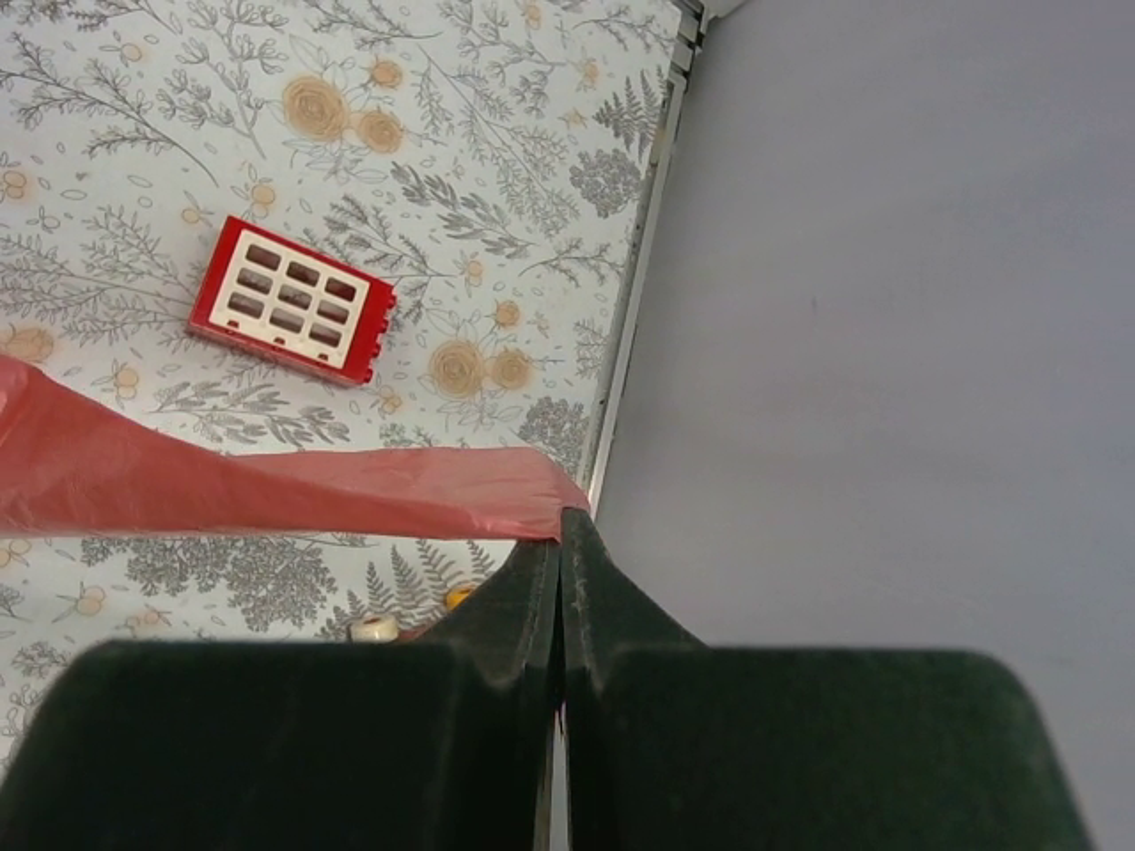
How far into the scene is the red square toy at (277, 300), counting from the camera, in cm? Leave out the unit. 38.2
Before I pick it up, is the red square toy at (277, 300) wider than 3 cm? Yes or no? Yes
